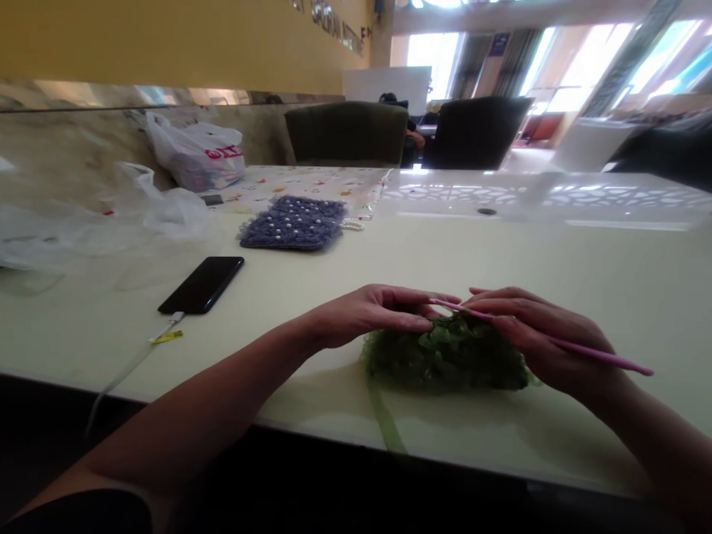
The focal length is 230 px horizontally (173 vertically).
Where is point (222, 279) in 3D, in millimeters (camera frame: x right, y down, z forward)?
(-244, 30, 423)

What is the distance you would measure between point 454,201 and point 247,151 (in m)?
4.94

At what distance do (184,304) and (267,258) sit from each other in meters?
0.18

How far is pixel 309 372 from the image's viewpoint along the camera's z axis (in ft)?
0.91

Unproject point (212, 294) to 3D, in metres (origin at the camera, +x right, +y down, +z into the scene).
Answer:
(-0.242, 0.063, 0.391)

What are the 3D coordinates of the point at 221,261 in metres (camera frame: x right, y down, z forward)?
(-0.269, -0.013, 0.466)

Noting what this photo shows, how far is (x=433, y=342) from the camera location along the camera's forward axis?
20.0cm

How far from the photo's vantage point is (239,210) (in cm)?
71.0

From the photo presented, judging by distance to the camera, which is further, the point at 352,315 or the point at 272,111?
the point at 272,111

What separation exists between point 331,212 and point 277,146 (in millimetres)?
1299

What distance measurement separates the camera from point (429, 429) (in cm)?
21.9

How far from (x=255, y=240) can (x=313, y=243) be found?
0.14 m

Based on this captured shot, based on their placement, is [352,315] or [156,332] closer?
[352,315]

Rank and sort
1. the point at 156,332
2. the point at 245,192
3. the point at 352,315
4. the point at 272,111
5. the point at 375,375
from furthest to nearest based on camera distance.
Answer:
the point at 272,111 → the point at 245,192 → the point at 156,332 → the point at 375,375 → the point at 352,315

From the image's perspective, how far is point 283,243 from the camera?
502 mm

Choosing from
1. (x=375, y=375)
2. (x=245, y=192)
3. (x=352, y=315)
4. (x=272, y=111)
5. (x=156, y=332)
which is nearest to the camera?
(x=352, y=315)

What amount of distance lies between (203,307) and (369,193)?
0.68m

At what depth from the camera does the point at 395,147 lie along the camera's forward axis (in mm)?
1353

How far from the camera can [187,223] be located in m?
0.48

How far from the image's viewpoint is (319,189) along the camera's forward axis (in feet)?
2.86

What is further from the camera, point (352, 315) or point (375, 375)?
point (375, 375)

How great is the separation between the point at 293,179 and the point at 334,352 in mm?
972

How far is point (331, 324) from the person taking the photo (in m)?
0.20
